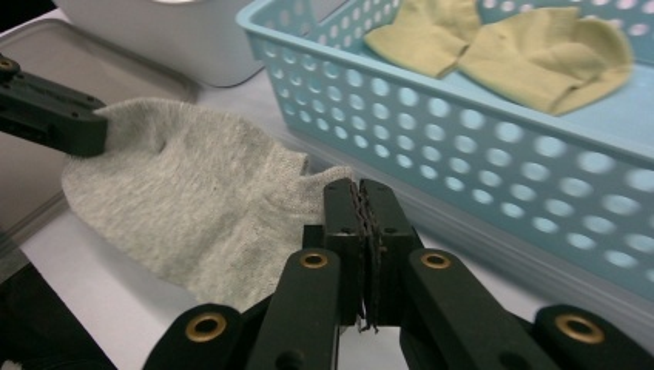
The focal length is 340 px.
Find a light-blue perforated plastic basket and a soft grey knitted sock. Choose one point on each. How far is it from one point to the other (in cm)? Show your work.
Light-blue perforated plastic basket: at (542, 178), depth ≈ 13.8 cm
Soft grey knitted sock: at (196, 195), depth ≈ 15.6 cm
Difference across the image ≈ 15.0 cm
Depth difference = 15.6 − 13.8 = 1.8 cm
Straight-line distance = √(difference across the image² + depth difference²) = √(15.0² + 1.8²) = 15.1 cm
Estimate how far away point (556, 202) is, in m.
0.142
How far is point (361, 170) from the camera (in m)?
0.218
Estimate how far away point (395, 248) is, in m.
0.078
